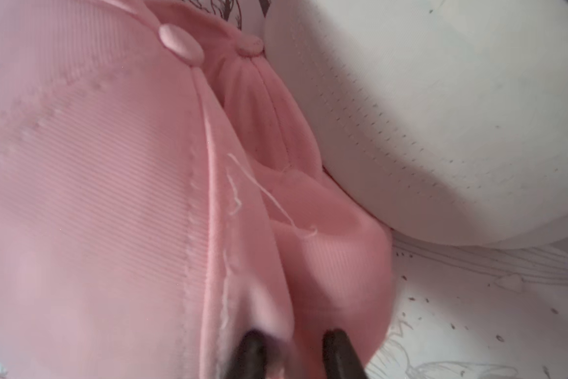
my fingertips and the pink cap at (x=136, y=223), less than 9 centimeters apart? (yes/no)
Yes.
